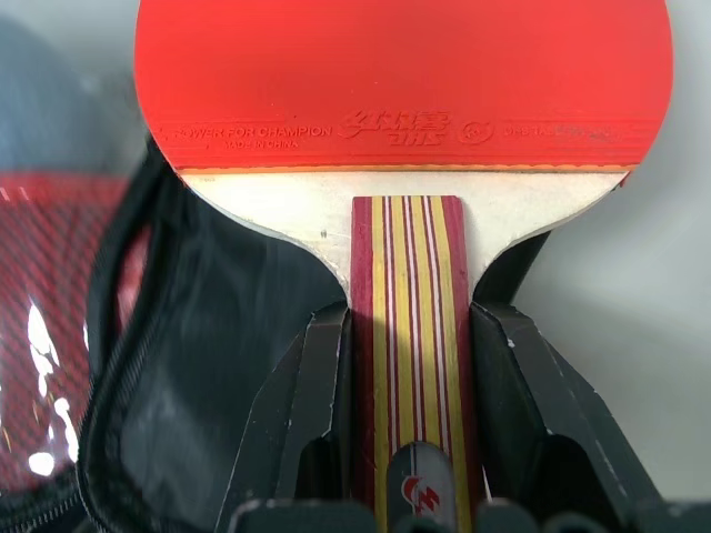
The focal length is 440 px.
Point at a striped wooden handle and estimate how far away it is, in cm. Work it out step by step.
Location: (408, 252)
Opposite edges: (357, 365), (470, 363)
Size in the image = sqrt((470 - 357)^2 + (365 - 363)^2) = 113 px
Actual size ≈ 2.2 cm
Depth = focal length * actual size / size in the image = 440 * 2.2 / 113 = 8.6 cm
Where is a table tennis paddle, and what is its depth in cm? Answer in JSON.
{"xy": [398, 138], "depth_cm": 10.6}
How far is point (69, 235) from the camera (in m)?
0.159
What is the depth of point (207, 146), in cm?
10.8
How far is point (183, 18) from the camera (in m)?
0.111
